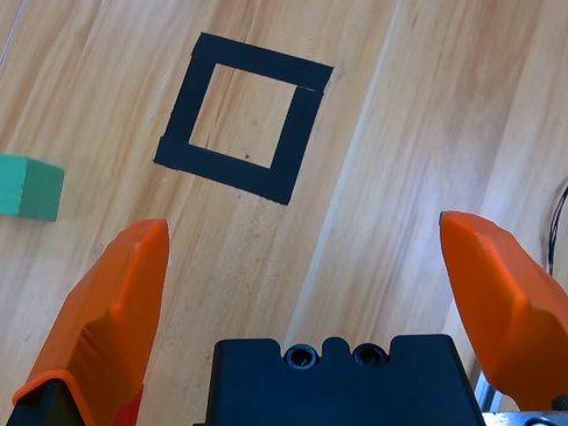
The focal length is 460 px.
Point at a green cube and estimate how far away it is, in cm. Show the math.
Position in the image: (12, 184)
Opposite edges: (12, 214), (20, 155)
Apparent size = sqrt((20 - 12)**2 + (214 - 155)**2) = 60 px
Real size ~ 3.9 cm
Distance = focal length * real size / apparent size = 460 * 3.9 / 60 = 29.9 cm
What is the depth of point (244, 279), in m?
0.309
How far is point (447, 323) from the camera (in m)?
0.285
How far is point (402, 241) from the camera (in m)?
0.296
